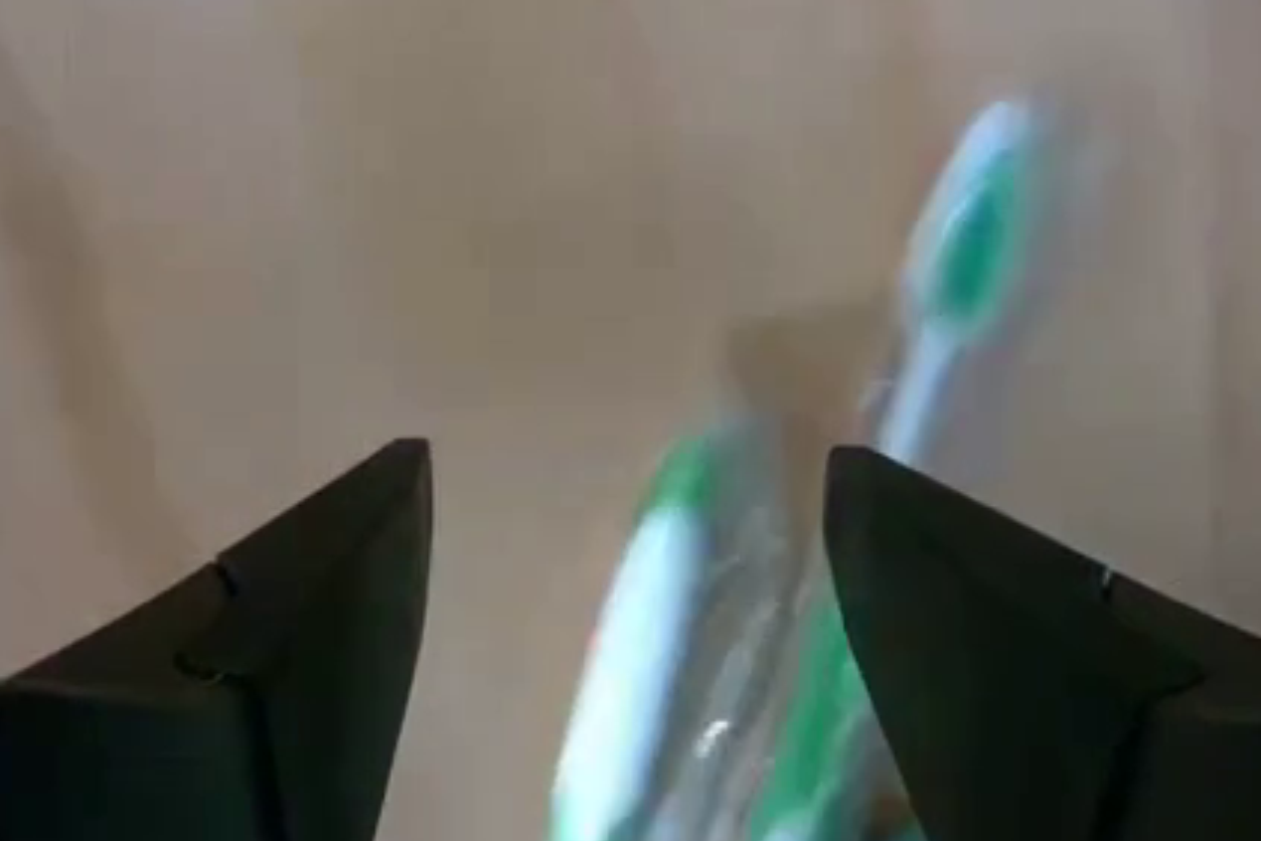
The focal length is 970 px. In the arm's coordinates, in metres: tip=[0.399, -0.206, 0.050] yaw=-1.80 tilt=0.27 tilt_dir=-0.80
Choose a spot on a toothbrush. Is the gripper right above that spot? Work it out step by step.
Toothbrush: pixel (970, 240)
Going straight down, the gripper lands at: (577, 434)
Error right in the picture ≈ 0.060 m
Error up in the picture ≈ 0.028 m
Picture right, in the arm's axes = (cos(yaw), sin(yaw)) = (cos(-1.80), sin(-1.80)) = (-0.227, -0.974)
Picture up, in the arm's axes = (-sin(yaw), cos(yaw)) = (0.974, -0.227)
Move = error right × picture right + error up × picture up = 0.060 × (-0.227, -0.974) + 0.028 × (0.974, -0.227) = (0.014, -0.065) m
Target = tip + move = (0.399, -0.206) + (0.014, -0.065) = (0.413, -0.271) m
Distance to move = √(0.014² + (-0.065)²) = 0.066 m
Lined up (within 0.02 m)? 0.066 ≥ 0.02, so no
